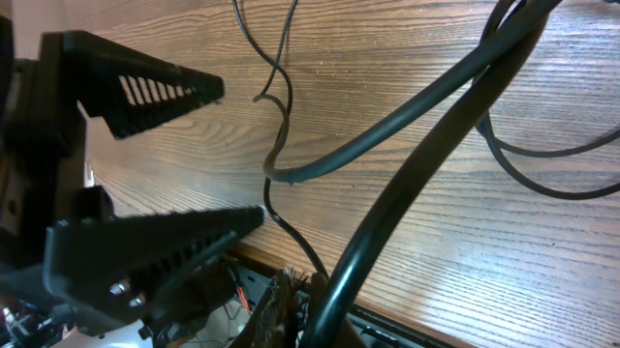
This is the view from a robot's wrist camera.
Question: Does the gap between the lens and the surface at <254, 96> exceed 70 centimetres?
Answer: nope

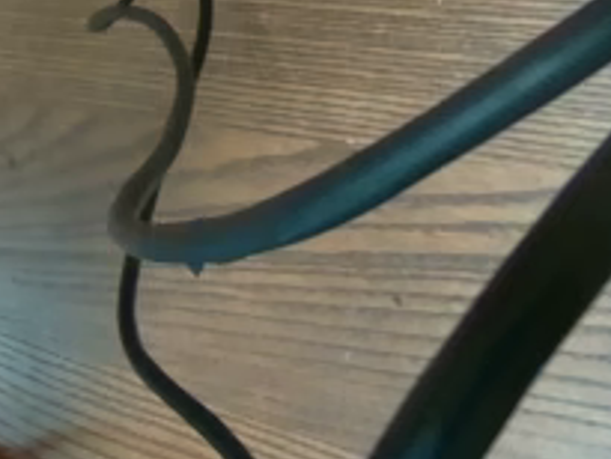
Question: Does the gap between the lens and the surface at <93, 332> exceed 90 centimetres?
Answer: nope

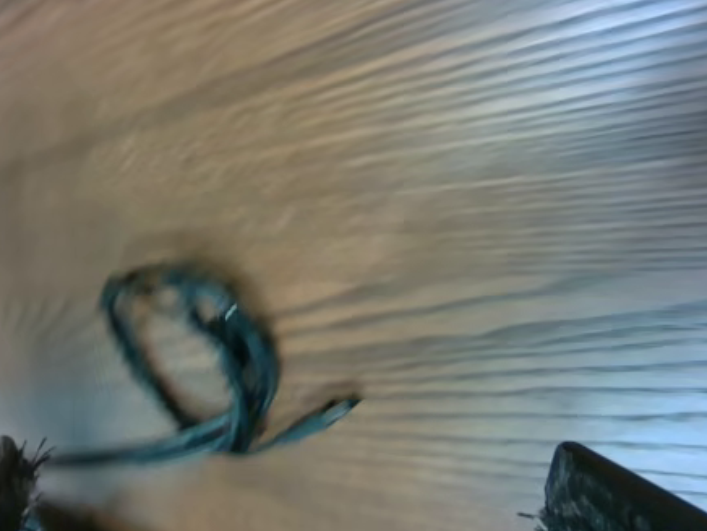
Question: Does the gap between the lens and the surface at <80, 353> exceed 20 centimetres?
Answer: yep

